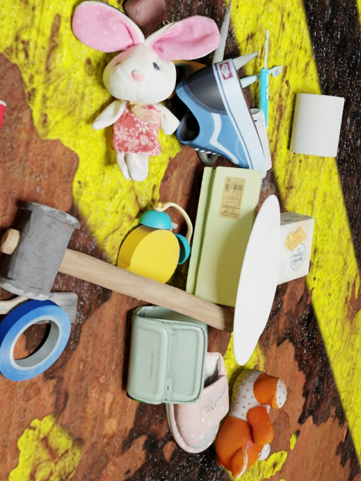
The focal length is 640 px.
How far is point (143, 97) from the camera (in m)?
0.680
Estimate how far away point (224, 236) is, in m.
0.841
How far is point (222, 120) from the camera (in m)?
0.807
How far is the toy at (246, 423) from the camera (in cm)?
106.1
